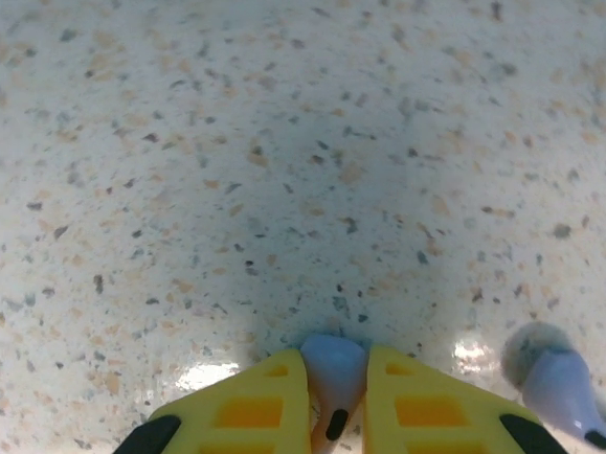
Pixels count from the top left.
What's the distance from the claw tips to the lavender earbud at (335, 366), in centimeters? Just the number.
0.8

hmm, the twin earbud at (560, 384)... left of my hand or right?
right

